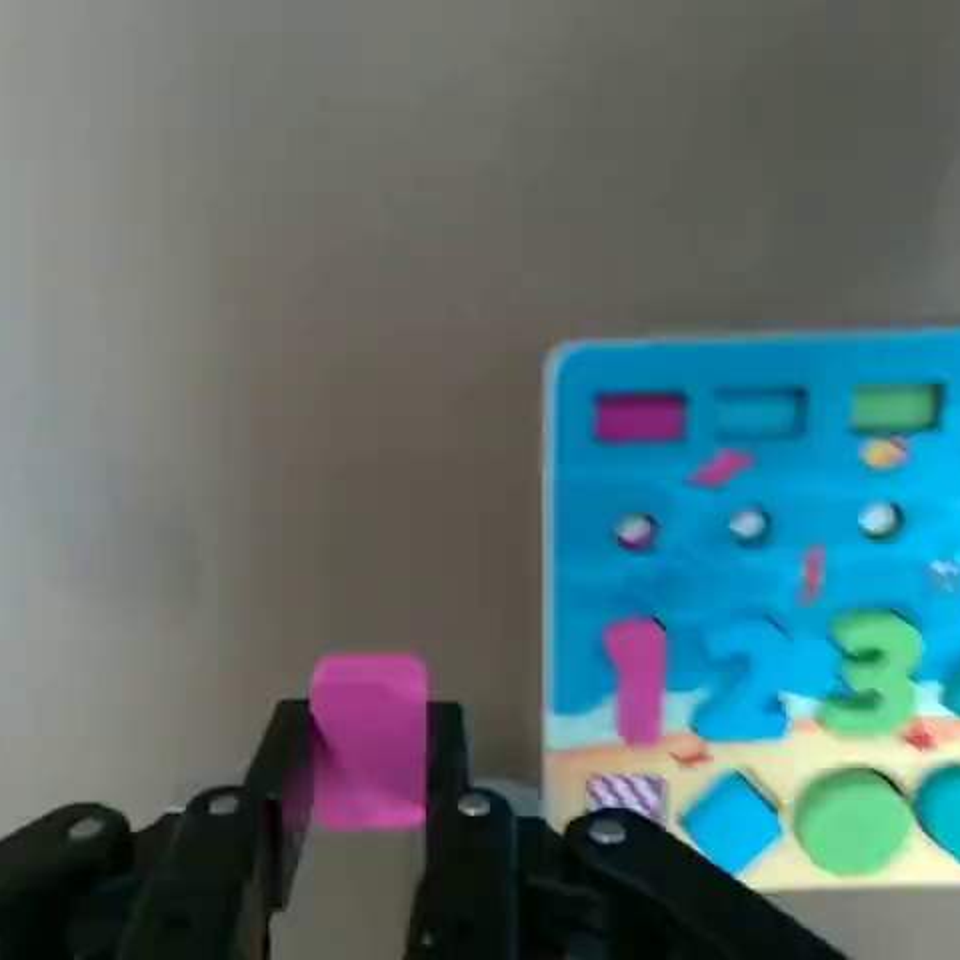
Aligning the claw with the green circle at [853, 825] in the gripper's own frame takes 145mm to the right and 65mm down.
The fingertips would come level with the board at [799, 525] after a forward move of 75mm.
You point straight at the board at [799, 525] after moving 119mm to the right and 32mm up.
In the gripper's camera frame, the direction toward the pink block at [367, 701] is up.
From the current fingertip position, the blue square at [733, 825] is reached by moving 107mm to the right, 65mm down and 81mm forward.
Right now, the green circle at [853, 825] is 178mm from the gripper tips.
